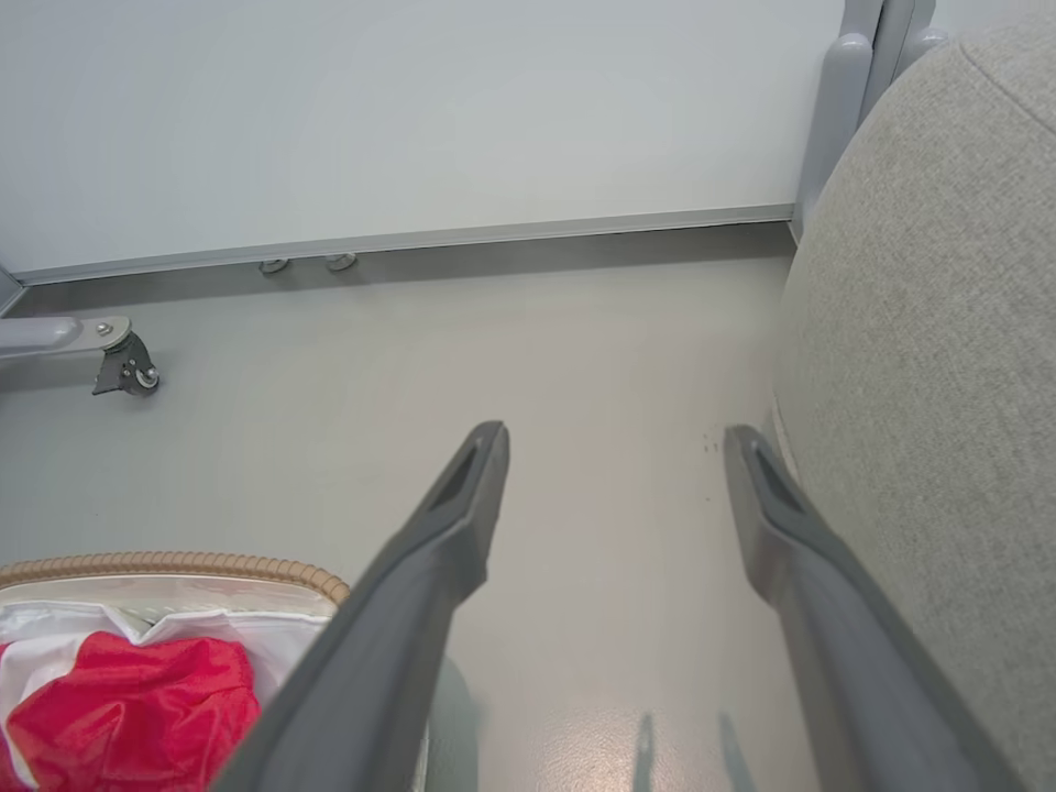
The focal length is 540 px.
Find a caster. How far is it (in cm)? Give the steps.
Pixel: (129, 375)
Endpoints: (126, 392), (129, 334)
Apparent span = √((129 - 126)² + (392 - 334)²) = 58 px
Actual span ≈ 6.1 cm
Depth = focal length × actual span / apparent span = 540 × 6.1 / 58 = 56.8 cm
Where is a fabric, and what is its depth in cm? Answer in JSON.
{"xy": [1038, 405], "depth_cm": 14.3}
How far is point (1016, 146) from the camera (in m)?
0.170
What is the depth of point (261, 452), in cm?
51.7
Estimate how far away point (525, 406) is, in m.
0.523
